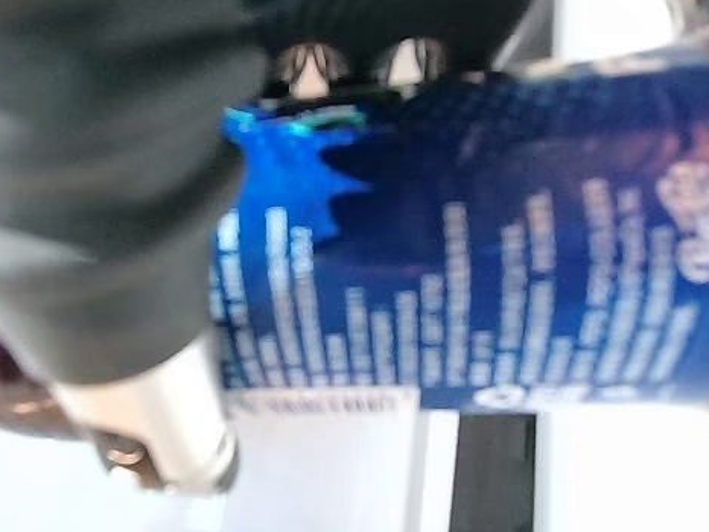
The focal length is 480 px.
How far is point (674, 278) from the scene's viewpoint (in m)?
0.074

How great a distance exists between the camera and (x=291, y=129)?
0.245ft

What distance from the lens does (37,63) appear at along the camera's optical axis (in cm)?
3.7

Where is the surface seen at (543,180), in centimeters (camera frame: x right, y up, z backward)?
(2.5, 1.1, -7.3)

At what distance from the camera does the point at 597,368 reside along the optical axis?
0.081 m

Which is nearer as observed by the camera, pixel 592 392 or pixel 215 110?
pixel 215 110

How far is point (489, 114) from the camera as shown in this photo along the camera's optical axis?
0.075 metres

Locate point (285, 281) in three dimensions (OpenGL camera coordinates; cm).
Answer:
(-1.1, -0.2, -7.3)

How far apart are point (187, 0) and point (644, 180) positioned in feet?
0.202

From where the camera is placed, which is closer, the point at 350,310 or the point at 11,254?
the point at 11,254

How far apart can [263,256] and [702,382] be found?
0.227 feet

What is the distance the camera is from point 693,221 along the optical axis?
0.072 metres

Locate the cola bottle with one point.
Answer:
(498, 231)

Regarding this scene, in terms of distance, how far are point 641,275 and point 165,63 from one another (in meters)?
0.068

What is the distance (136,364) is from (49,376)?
0.041 feet

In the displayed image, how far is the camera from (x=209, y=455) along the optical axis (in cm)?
7.8

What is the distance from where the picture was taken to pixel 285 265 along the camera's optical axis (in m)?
0.072
